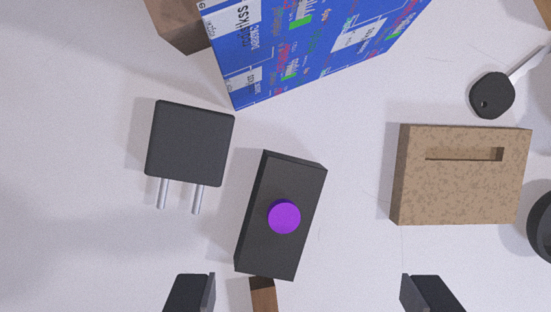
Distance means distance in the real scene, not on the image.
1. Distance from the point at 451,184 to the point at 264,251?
~120 mm
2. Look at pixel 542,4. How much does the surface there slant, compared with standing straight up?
~0°
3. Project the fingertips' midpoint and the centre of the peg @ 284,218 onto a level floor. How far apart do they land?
~12 mm
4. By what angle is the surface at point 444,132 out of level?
~0°
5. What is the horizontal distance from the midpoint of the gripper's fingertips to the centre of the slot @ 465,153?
~117 mm
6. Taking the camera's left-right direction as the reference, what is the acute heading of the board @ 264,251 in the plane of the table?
~74°
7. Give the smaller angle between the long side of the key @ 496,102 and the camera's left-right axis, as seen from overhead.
~39°
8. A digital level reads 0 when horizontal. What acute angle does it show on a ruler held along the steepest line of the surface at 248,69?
~71°
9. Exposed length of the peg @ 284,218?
~7 mm
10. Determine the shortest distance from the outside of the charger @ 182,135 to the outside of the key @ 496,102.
~143 mm
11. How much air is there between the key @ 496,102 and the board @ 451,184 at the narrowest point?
~4 mm
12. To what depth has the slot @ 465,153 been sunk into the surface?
~6 mm
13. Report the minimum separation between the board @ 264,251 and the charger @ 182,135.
~19 mm
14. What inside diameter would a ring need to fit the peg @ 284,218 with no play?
~17 mm
